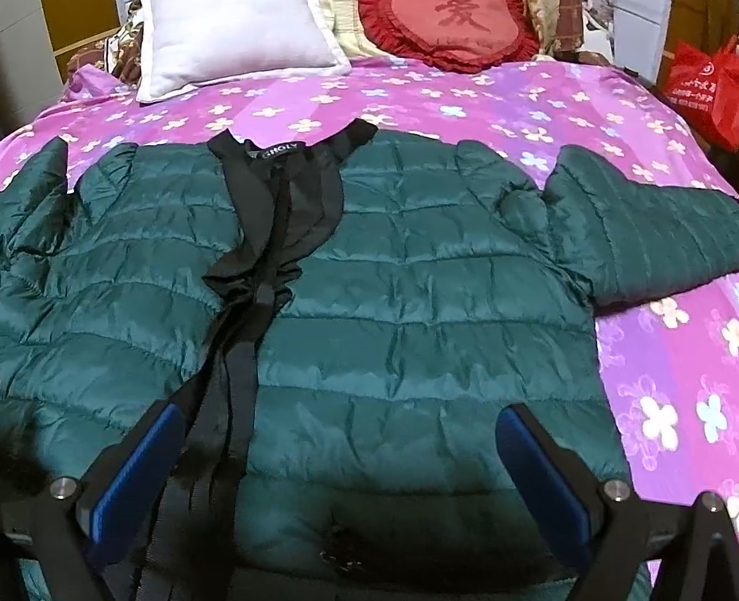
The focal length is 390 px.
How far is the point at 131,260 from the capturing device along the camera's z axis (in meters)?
0.23

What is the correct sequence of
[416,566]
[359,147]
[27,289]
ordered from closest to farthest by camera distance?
1. [416,566]
2. [27,289]
3. [359,147]

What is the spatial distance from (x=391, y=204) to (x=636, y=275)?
0.649 feet

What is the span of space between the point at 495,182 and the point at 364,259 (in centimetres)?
13.4

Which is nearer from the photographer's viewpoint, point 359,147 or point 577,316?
point 577,316

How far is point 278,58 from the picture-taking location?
2.094 feet

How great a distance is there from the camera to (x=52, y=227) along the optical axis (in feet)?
0.84

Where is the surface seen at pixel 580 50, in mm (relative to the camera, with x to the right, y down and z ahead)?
(583, -658, 778)

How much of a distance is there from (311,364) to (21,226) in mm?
281

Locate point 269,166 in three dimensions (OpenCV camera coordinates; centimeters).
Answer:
(-8.7, -11.8, 32.4)

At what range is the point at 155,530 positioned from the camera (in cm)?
13.7

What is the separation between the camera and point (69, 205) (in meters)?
0.29

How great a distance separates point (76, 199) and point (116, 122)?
35.3 centimetres

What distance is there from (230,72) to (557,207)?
0.66 m

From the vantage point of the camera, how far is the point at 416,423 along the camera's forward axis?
181mm

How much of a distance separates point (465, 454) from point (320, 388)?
0.08 metres

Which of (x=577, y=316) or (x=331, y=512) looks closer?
(x=331, y=512)

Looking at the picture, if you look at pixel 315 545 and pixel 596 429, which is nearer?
pixel 315 545

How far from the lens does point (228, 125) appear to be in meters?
0.48

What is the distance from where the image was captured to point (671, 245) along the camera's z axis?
27.4 centimetres

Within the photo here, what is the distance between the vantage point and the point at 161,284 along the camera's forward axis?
8.86 inches

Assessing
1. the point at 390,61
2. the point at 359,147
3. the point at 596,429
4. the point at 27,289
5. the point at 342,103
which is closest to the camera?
the point at 596,429

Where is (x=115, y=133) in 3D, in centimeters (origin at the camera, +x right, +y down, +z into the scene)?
(-41.3, -27.7, 50.2)
